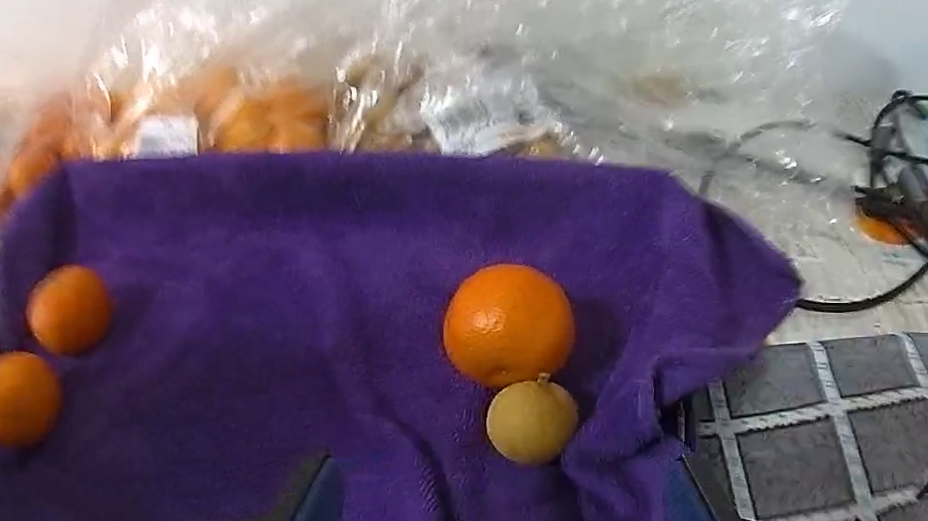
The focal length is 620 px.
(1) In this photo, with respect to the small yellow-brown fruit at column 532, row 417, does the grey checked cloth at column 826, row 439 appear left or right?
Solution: Right.
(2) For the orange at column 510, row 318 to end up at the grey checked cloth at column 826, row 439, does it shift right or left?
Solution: Right.
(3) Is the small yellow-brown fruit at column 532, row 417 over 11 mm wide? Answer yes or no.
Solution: Yes.
